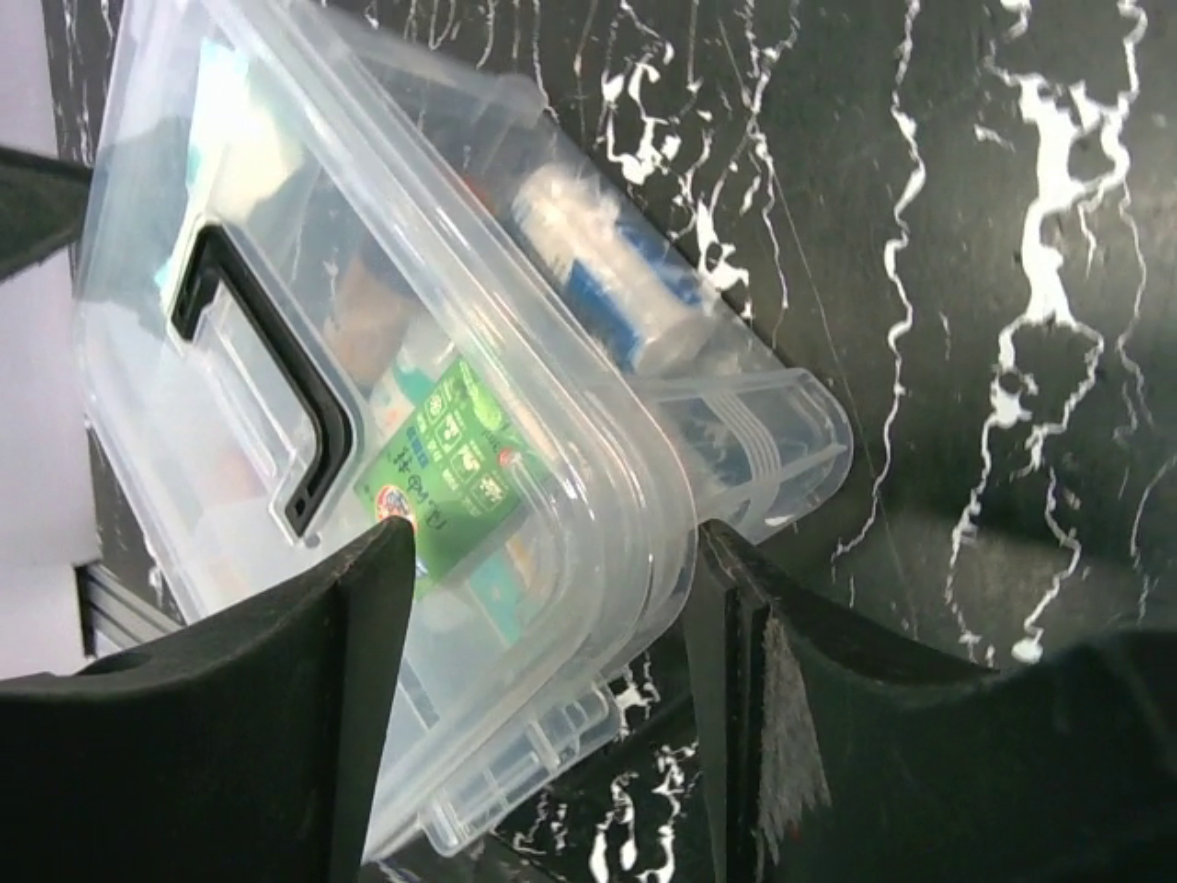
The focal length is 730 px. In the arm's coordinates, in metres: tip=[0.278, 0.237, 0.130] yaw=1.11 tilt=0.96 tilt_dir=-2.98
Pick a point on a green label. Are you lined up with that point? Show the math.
Green label: pixel (442, 470)
Spot straight below the gripper: (784, 459)
Error right in the picture ≈ -0.022 m
Error up in the picture ≈ 0.011 m
Picture right, in the arm's axes = (cos(yaw), sin(yaw)) = (cos(1.11), sin(1.11)) = (0.445, 0.896)
Picture up, in the arm's axes = (-sin(yaw), cos(yaw)) = (-0.896, 0.445)
Move = error right × picture right + error up × picture up = -0.022 × (0.445, 0.896) + 0.011 × (-0.896, 0.445) = (-0.020, -0.015) m
Goal = tip + move = (0.278, 0.237) + (-0.020, -0.015) = (0.258, 0.222) m
Distance to move = √((-0.020)² + (-0.015)²) = 0.025 m
Lined up (within 0.02 m)? 0.025 ≥ 0.02, so no
